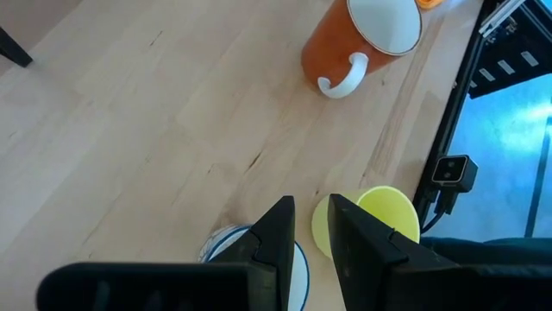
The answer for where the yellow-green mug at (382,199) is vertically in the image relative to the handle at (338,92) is down.
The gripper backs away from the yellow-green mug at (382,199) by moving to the left.
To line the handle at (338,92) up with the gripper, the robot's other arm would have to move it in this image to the left.
